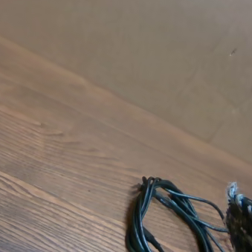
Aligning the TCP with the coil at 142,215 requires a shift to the right.
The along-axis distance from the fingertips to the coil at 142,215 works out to 0.154 meters.
